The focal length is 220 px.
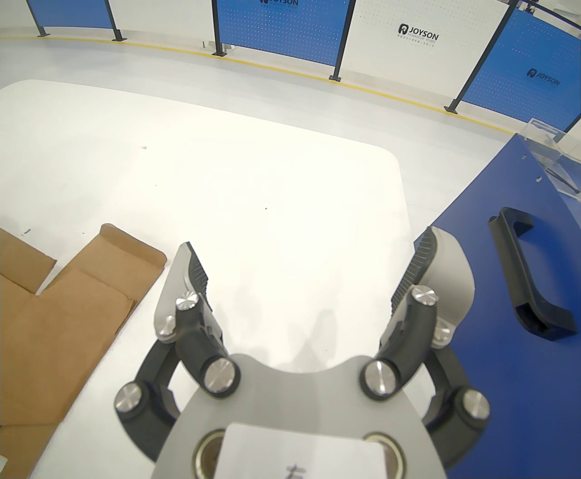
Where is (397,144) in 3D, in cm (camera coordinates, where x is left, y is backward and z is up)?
(-85.6, -195.1, 76.6)

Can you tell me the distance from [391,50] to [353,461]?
10.427 ft

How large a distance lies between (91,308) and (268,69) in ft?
10.45

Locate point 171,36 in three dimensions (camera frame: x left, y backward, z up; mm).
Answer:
(1727, -2601, 2541)

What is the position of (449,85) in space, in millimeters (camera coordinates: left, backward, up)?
(-1657, -2414, 1646)

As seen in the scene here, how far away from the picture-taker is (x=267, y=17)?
231.1cm

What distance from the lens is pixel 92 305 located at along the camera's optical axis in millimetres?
210

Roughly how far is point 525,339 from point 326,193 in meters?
0.29

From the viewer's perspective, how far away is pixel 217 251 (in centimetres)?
27.6

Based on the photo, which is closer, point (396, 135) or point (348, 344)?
point (348, 344)

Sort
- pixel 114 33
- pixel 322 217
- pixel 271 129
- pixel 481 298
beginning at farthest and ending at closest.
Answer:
pixel 114 33
pixel 271 129
pixel 322 217
pixel 481 298

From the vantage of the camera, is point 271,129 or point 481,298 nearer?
point 481,298

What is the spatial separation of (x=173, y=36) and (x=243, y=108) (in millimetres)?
1932

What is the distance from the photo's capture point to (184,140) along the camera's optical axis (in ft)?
1.32

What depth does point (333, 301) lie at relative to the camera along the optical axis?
0.856ft

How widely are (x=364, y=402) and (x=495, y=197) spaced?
13.34 inches

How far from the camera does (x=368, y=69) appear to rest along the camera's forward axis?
2504 mm

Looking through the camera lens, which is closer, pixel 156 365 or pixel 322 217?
pixel 156 365

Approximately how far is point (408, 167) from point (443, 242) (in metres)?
1.92

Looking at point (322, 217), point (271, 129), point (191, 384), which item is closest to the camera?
point (191, 384)

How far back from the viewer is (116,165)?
1.105 feet

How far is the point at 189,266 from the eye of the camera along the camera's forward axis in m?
0.10

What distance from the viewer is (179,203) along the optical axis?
0.31m
